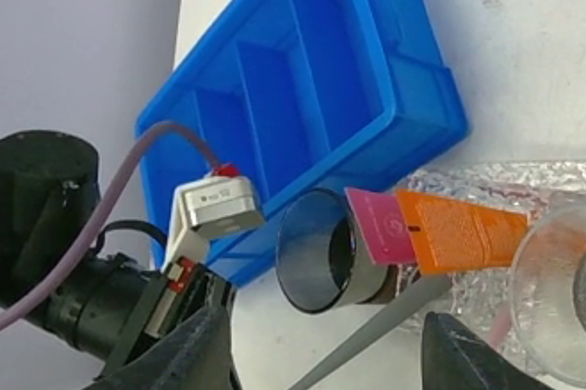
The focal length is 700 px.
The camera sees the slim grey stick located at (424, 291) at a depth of 48.9 centimeters.
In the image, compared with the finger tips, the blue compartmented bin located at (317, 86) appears higher.
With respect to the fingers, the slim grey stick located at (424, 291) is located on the right.
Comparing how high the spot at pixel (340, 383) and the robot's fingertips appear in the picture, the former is lower.
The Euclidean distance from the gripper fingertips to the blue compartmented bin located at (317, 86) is 42.5 centimeters.
